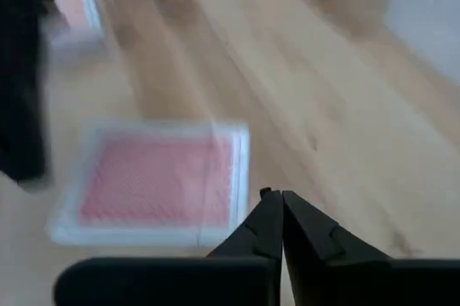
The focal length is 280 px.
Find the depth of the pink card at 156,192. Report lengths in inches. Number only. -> 6.2
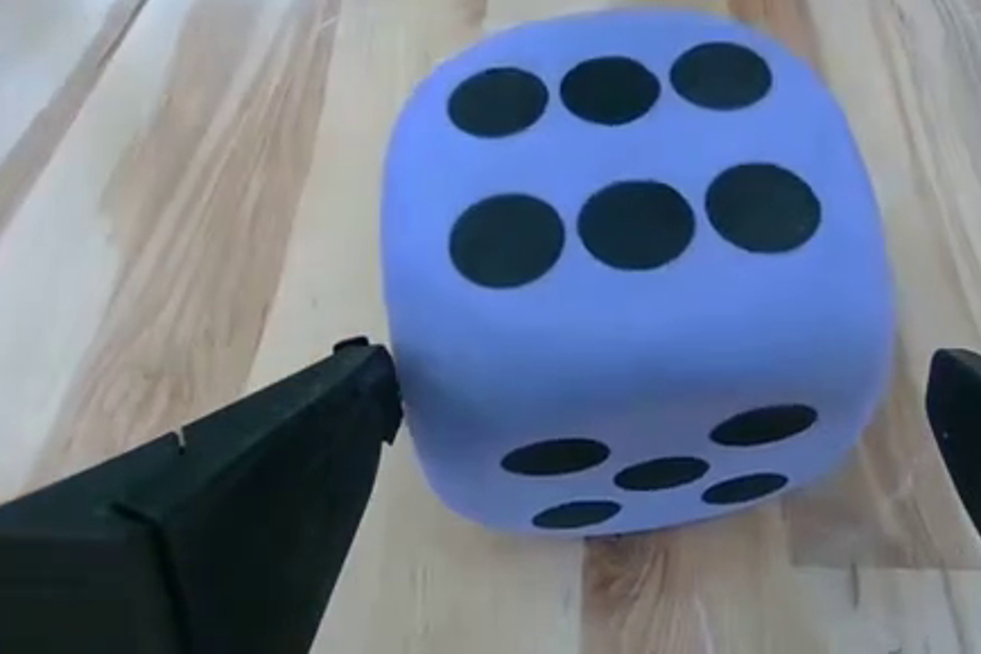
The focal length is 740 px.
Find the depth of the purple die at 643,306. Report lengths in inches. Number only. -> 3.8
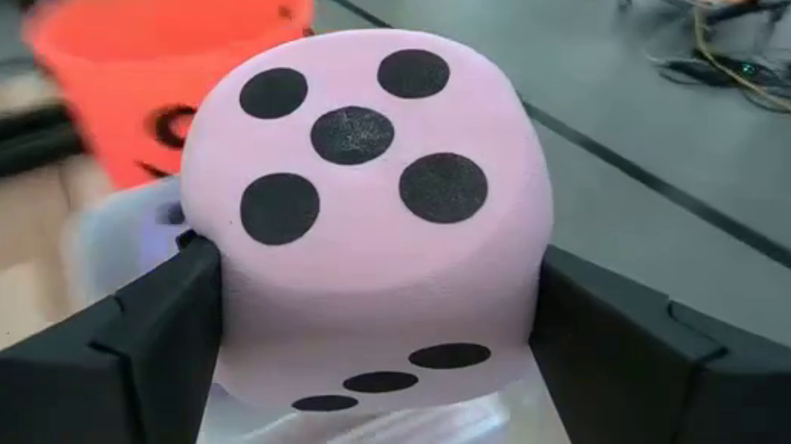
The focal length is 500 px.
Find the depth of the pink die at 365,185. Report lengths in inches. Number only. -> 3.8
